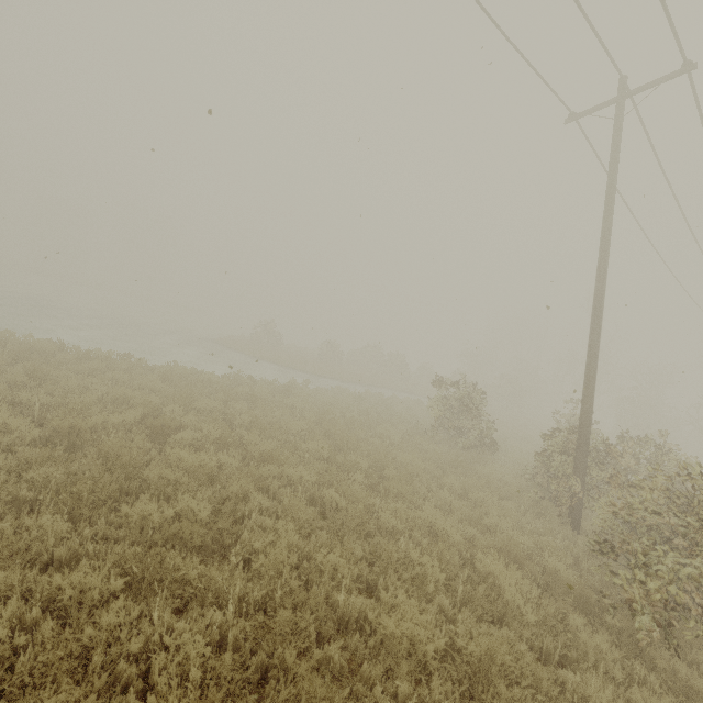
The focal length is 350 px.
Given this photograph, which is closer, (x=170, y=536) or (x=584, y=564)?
(x=170, y=536)

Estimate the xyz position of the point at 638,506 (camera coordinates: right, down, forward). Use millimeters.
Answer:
(4667, 2525, 5711)

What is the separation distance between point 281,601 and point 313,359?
26291 mm

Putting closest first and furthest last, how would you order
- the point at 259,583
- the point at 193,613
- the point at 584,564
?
the point at 193,613
the point at 259,583
the point at 584,564

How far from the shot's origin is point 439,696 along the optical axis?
10.7 feet

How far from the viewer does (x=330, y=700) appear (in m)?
3.09

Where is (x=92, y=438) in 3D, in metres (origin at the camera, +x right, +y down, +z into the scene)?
(-5.23, 1.76, 7.10)

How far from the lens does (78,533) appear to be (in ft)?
14.1

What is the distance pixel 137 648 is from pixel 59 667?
2.32ft

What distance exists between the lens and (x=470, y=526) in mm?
7402

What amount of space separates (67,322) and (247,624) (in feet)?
75.7

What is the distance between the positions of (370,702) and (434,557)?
2340mm

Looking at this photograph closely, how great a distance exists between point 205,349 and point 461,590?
22.3 m

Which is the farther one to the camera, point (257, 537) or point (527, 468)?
point (527, 468)

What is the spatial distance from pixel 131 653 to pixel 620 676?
5432 millimetres

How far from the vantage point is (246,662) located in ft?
10.9

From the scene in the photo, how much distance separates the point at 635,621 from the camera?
195 inches

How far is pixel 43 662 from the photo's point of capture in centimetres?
283

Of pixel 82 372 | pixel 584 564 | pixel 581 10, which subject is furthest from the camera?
pixel 82 372

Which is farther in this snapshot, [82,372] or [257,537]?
[82,372]

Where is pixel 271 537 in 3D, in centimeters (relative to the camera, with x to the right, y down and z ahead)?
(-108, 253, 477)

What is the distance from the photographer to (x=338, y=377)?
2717 centimetres

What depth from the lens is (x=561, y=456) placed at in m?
9.24
